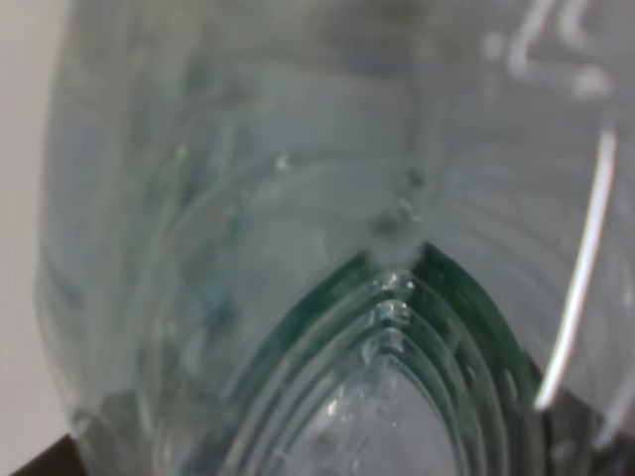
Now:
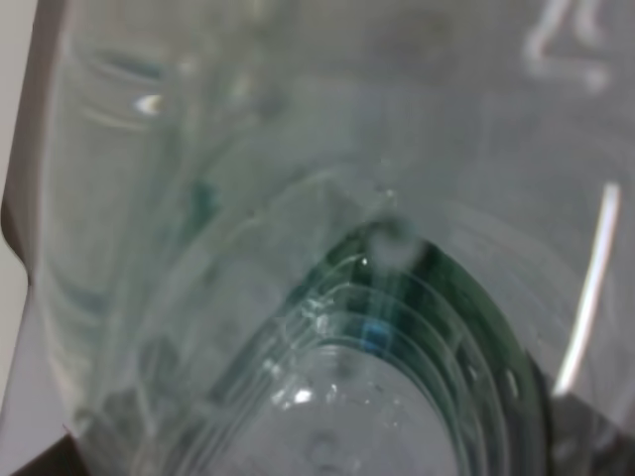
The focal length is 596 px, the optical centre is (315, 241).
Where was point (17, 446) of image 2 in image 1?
out of view
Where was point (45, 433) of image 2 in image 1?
out of view
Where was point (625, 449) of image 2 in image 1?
on the gripper
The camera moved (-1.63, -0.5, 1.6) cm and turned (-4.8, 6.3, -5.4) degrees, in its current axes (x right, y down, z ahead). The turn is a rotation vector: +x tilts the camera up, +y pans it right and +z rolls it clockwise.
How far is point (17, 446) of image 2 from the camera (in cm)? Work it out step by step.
Same point in image 1: out of view, so can't triangulate
Depth ≈ 33.1 cm
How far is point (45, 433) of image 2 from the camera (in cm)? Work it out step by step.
Same point in image 1: out of view, so can't triangulate
Depth ≈ 35.2 cm
